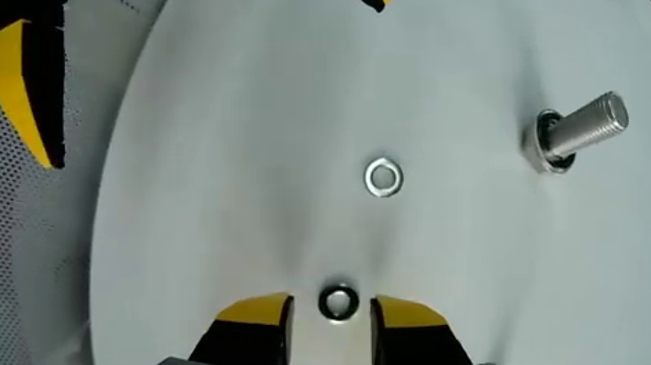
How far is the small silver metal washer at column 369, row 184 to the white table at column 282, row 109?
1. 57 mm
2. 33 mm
1.
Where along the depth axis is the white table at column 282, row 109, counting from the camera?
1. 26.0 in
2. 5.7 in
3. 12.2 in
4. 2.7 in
2.
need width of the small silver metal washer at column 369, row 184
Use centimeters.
1.8 cm
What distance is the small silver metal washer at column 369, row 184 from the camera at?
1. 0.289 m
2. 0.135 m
2.
